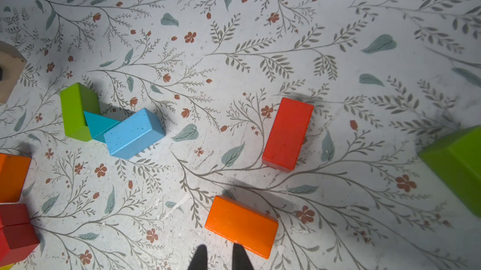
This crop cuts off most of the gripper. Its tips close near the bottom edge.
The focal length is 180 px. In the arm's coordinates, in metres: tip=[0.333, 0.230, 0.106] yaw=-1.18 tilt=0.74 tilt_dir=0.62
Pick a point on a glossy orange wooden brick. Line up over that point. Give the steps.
Glossy orange wooden brick: pixel (241, 226)
Spot straight below the gripper: (237, 234)
Error right in the picture ≈ 0.003 m
Error up in the picture ≈ 0.006 m
Picture right, in the arm's axes = (cos(yaw), sin(yaw)) = (cos(-1.18), sin(-1.18)) = (0.381, -0.925)
Picture up, in the arm's axes = (-sin(yaw), cos(yaw)) = (0.925, 0.381)
Move = error right × picture right + error up × picture up = 0.003 × (0.381, -0.925) + 0.006 × (0.925, 0.381) = (0.007, 0.000) m
Target = tip + move = (0.333, 0.230) + (0.007, 0.000) = (0.340, 0.230) m
Distance to move = √(0.007² + 0.000²) = 0.007 m
Already lined up (within 0.02 m)? 0.007 < 0.02, so yes
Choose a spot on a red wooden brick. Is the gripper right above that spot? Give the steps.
Red wooden brick: pixel (288, 134)
Spot straight below the gripper: (237, 234)
Error right in the picture ≈ 0.048 m
Error up in the picture ≈ 0.082 m
Picture right, in the arm's axes = (cos(yaw), sin(yaw)) = (cos(-1.18), sin(-1.18)) = (0.381, -0.925)
Picture up, in the arm's axes = (-sin(yaw), cos(yaw)) = (0.925, 0.381)
Move = error right × picture right + error up × picture up = 0.048 × (0.381, -0.925) + 0.082 × (0.925, 0.381) = (0.094, -0.013) m
Target = tip + move = (0.333, 0.230) + (0.094, -0.013) = (0.427, 0.217) m
Distance to move = √(0.094² + (-0.013)²) = 0.095 m
Lined up (within 0.02 m)? 0.095 ≥ 0.02, so no
